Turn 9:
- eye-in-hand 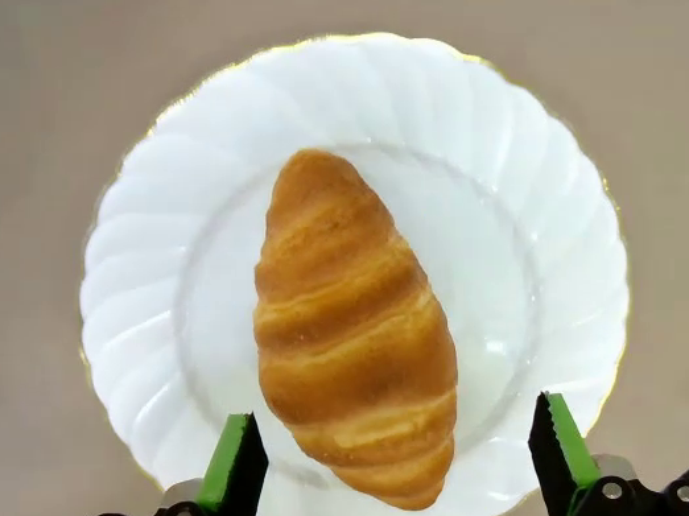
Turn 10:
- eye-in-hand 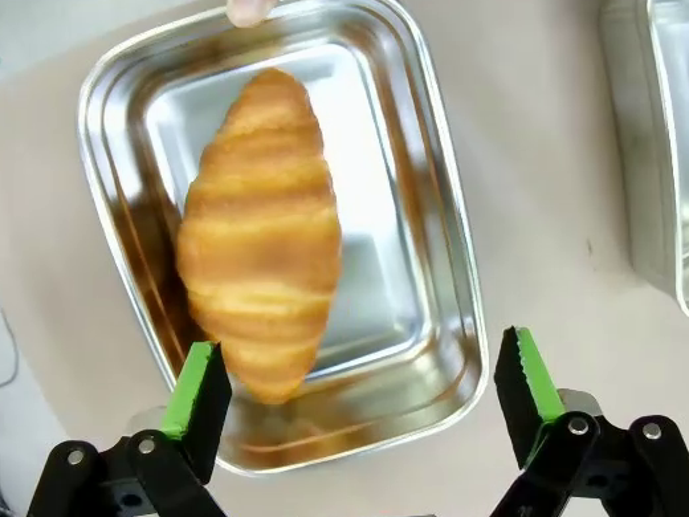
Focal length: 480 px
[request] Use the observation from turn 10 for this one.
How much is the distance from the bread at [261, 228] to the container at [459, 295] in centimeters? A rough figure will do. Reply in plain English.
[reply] 8 cm or so.
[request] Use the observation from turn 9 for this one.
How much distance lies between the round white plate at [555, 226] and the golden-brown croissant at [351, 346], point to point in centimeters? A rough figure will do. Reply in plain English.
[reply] It comes to 9 cm.
